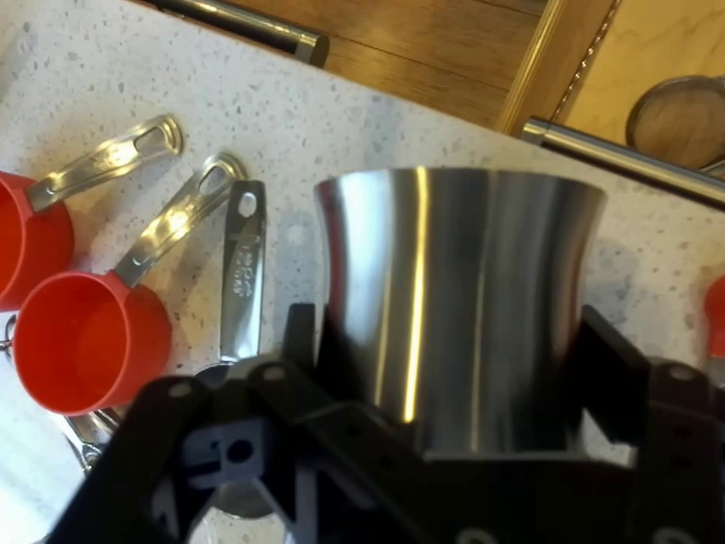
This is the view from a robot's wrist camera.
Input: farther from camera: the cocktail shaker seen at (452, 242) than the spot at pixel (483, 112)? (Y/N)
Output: N
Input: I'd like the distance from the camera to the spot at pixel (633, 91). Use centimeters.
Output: 44.9 centimeters
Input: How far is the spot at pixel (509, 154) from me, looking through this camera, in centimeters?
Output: 19.1 centimeters
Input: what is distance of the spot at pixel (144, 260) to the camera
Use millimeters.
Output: 227 millimeters
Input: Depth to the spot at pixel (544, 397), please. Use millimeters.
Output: 126 millimeters
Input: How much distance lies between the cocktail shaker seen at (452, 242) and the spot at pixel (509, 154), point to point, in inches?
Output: 3.3 inches
